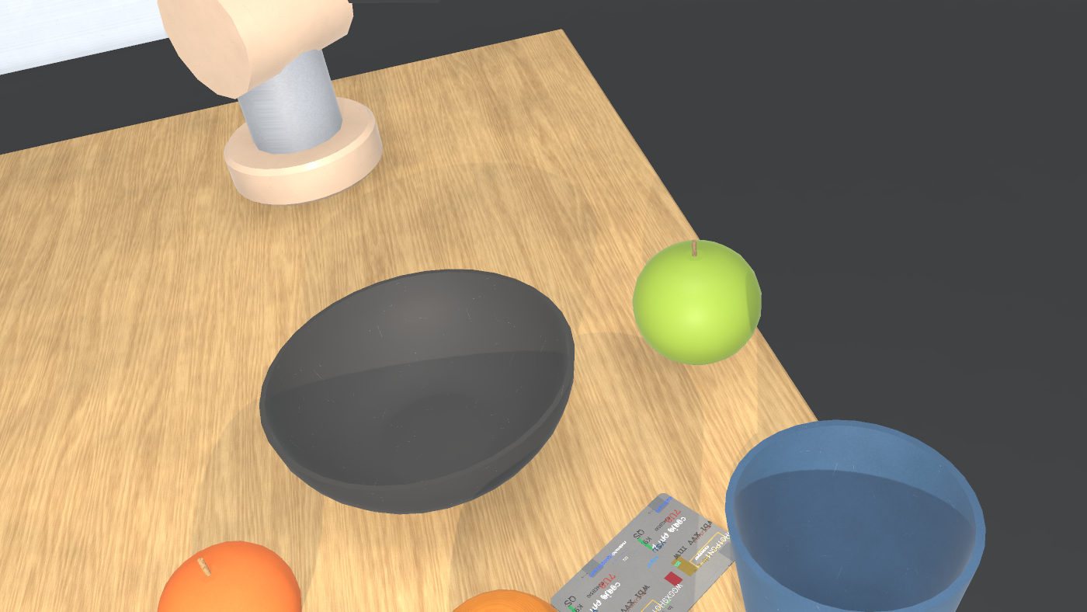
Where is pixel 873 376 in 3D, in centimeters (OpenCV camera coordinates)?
(61.5, 13.1, 177.2)

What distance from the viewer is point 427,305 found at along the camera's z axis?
58.5cm

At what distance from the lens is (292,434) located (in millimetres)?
520

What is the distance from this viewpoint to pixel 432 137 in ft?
2.734

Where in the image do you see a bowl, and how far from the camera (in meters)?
(420, 390), 0.576 meters

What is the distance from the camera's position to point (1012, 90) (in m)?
2.496

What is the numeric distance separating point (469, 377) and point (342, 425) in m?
0.081

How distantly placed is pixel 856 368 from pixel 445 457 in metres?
1.416

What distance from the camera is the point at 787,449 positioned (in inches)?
14.77

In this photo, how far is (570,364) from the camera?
0.497 metres

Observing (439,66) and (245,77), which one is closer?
(245,77)

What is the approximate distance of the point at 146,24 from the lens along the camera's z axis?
3.570 metres

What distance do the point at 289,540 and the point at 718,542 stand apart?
0.738ft

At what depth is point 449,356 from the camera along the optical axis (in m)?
0.584

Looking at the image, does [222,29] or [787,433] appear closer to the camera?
[787,433]

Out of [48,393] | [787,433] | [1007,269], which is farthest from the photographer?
[1007,269]

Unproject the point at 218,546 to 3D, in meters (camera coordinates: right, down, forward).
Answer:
(-0.150, 0.111, 0.440)

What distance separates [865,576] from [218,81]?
576mm
